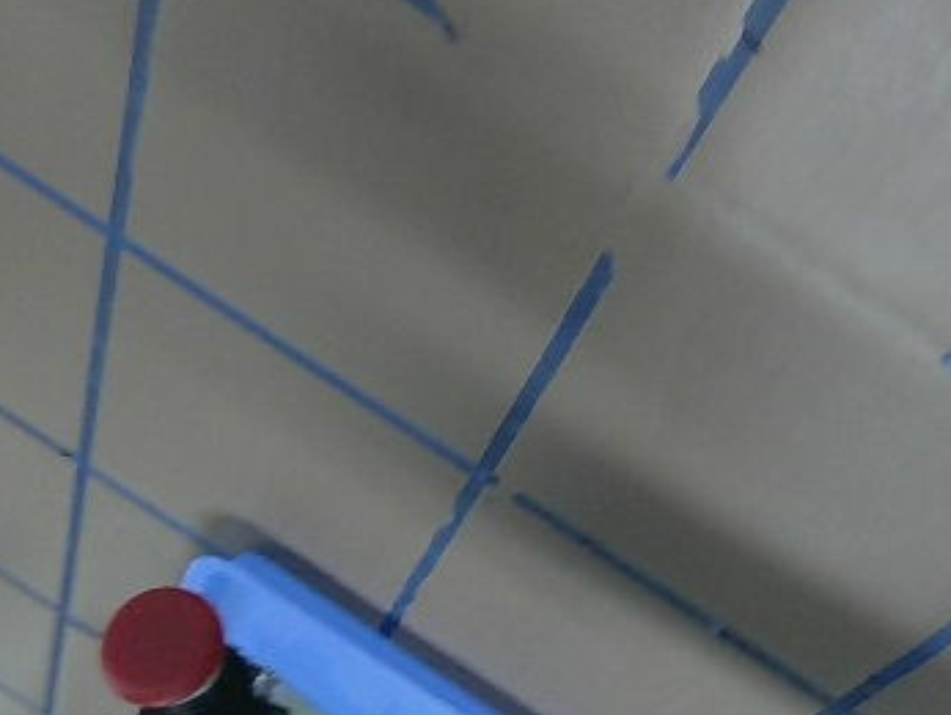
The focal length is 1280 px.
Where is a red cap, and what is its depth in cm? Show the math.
Pixel: (163, 653)
Endpoints: (103, 649), (224, 649)
Size in pixels = 224 - 103 = 121 px
True size ≈ 4.7 cm
Distance = focal length * true size / size in pixels = 1280 * 4.7 / 121 = 49.7 cm
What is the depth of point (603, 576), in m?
0.721
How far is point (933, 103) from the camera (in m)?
0.454
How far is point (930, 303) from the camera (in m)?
0.511
